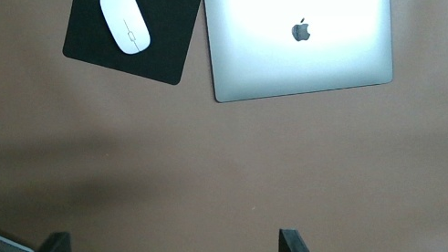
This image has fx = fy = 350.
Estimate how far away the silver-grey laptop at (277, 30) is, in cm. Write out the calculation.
Physical size ~ 30.1 cm
Endpoints: (209, 39), (389, 17)
Size in the image = sqrt((389 - 209)**2 + (39 - 17)**2) = 181 px
Distance = focal length * physical size / size in the image = 350 * 30.1 / 181 = 58.2 cm
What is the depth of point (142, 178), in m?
0.634
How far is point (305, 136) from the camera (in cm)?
61.9
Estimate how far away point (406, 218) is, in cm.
63.8
